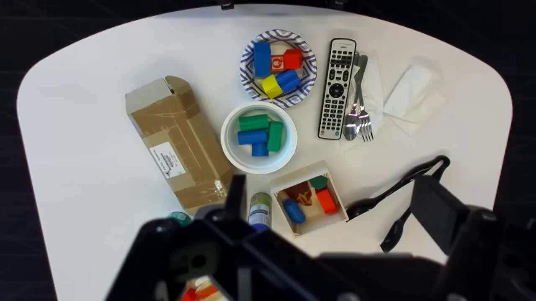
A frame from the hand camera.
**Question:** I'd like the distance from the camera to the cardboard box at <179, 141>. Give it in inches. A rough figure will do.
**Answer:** 24 in

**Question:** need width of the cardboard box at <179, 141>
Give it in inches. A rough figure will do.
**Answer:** 5 in

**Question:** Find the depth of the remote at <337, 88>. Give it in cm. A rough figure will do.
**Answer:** 64 cm

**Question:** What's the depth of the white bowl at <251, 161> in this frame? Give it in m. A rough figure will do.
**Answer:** 0.67 m

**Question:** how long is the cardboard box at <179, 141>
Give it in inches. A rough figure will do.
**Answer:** 11 in

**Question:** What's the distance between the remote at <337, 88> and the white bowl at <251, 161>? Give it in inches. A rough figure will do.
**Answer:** 9 in

